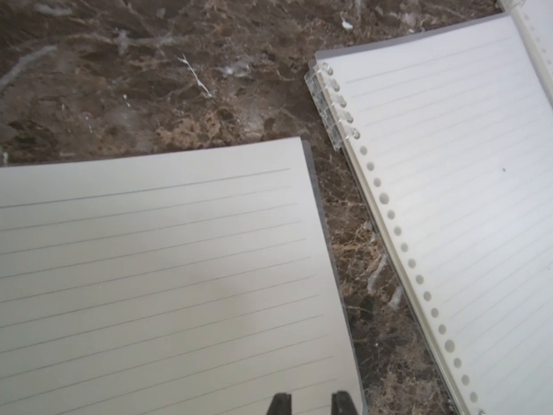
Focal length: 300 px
Which sideways direction, as seen in the image, moves the gripper away from the large lined notebook at x=540, y=320?
left

do the fingertips overshoot the large lined notebook at x=540, y=320 when the gripper goes 13 cm forward? True or false?
true

